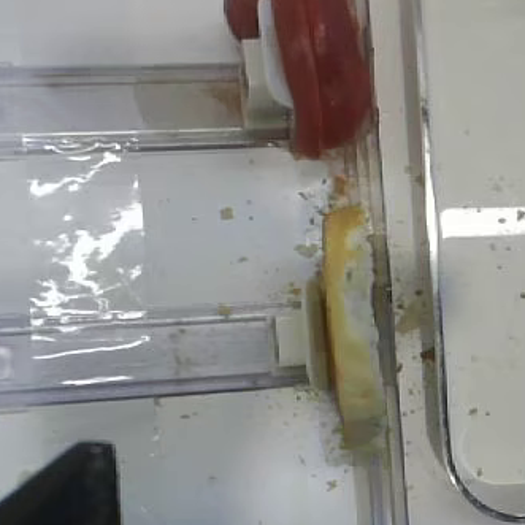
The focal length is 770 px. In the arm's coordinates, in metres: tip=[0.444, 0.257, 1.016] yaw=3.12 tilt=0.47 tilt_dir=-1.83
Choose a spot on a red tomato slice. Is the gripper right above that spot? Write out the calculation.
Red tomato slice: at (316, 27)
Going straight down, the gripper lands at: (260, 425)
Offset right in the image: about 0.017 m
Offset up in the image: about 0.143 m
Image right, in the arm's axes = (cos(yaw), sin(yaw)) = (cos(3.12), sin(3.12)) = (-1.000, 0.022)
Image up, in the arm's axes = (-sin(yaw), cos(yaw)) = (-0.022, -1.000)
Move = offset right * image right + offset up * image up = 0.017 * (-1.000, 0.022) + 0.143 * (-0.022, -1.000) = (-0.020, -0.143) m
Target = tip + move = (0.444, 0.257) + (-0.020, -0.143) = (0.424, 0.114) m
Length of the move = sqrt((-0.020)^2 + (-0.143)^2) = 0.144 m
Lined up (within 0.02 m)? 0.144 >= 0.02, so no
